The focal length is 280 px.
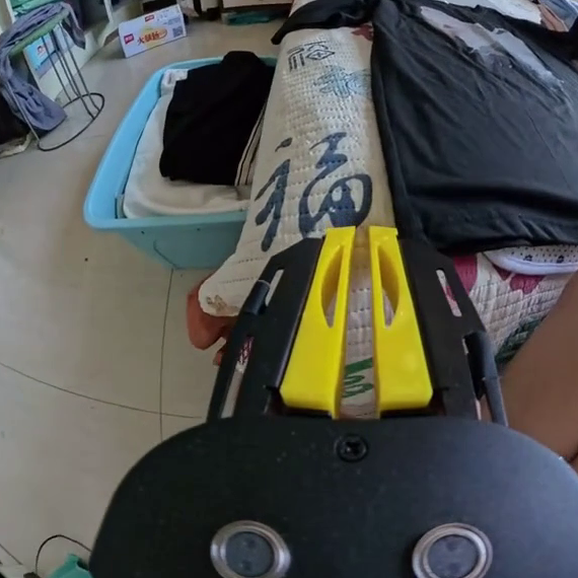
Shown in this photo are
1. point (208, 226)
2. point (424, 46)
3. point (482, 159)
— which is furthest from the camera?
point (208, 226)

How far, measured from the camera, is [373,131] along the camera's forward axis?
0.224 metres

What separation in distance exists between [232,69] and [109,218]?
48.6 cm

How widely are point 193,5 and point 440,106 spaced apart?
217.6cm

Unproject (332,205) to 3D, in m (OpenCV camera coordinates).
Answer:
(0.032, -0.063, 0.209)

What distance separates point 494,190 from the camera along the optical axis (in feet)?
0.593

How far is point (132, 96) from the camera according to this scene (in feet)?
3.712

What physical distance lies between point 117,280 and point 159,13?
1.636 metres

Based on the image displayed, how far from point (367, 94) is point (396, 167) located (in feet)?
0.411

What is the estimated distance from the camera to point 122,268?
82.6 centimetres

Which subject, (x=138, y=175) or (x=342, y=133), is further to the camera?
(x=138, y=175)

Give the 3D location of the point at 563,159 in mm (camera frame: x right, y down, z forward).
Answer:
(303, -131, 192)

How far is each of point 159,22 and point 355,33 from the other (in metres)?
1.744

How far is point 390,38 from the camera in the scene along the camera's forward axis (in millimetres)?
278

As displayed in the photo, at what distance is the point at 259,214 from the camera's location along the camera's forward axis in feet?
0.791

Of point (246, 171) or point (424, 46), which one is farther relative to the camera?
point (246, 171)

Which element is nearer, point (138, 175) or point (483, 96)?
point (483, 96)

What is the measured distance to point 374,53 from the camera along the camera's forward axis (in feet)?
0.894

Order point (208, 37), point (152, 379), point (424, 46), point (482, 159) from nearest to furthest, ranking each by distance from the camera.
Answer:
point (482, 159)
point (424, 46)
point (152, 379)
point (208, 37)

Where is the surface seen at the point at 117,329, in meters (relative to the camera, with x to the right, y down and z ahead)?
(-0.498, 0.134, 0.769)

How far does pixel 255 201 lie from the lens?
0.257 meters

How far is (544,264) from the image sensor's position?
0.639ft

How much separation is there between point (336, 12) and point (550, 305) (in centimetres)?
55.6
